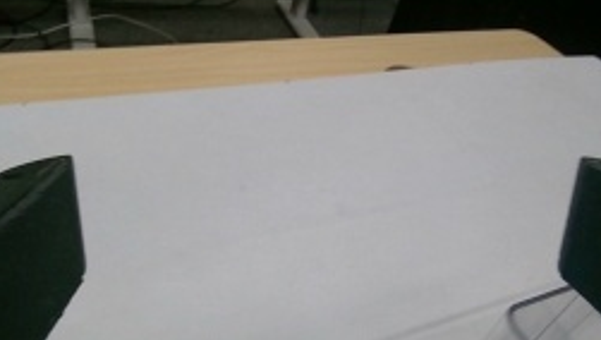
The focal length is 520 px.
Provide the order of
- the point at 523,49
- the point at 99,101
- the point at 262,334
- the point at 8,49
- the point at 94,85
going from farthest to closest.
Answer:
the point at 8,49, the point at 523,49, the point at 94,85, the point at 99,101, the point at 262,334

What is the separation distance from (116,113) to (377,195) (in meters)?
0.188

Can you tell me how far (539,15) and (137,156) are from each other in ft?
3.887

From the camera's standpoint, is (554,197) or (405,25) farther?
(405,25)

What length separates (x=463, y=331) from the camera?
28.6 cm

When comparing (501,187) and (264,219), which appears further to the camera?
(501,187)

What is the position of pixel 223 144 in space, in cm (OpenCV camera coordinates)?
(-5.3, -1.7, 35.5)

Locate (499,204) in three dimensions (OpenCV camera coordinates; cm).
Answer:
(14.0, 2.5, 37.0)

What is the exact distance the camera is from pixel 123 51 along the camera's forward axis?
44.3 cm

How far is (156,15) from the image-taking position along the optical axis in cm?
164.2

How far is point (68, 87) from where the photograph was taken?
39.0 cm

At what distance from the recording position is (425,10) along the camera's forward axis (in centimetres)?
143.3

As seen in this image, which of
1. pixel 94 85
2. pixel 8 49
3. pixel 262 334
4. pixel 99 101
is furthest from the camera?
pixel 8 49

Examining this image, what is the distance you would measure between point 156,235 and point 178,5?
1577 millimetres

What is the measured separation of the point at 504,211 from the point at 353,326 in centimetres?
15.7

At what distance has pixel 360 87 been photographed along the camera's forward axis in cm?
44.3

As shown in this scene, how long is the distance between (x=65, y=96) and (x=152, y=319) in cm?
20.8

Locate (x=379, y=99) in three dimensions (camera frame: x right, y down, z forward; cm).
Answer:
(6.6, -5.9, 43.6)

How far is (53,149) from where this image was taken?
318mm

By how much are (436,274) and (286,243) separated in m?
0.092

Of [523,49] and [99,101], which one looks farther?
[523,49]

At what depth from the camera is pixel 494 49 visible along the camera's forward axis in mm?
600

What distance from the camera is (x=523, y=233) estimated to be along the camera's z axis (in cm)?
35.3
